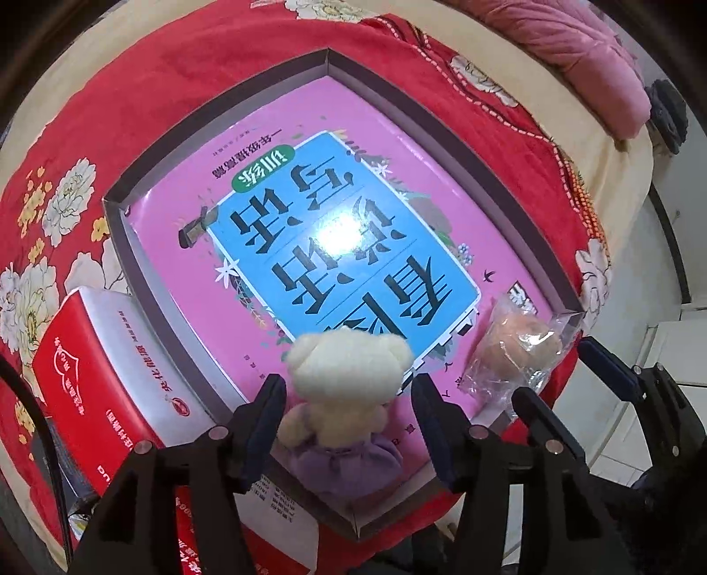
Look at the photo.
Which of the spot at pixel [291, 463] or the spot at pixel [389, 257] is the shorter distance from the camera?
the spot at pixel [291, 463]
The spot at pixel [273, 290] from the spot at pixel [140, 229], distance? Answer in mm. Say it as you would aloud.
one hundred twenty-one millimetres
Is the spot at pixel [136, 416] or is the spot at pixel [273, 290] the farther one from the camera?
the spot at pixel [273, 290]
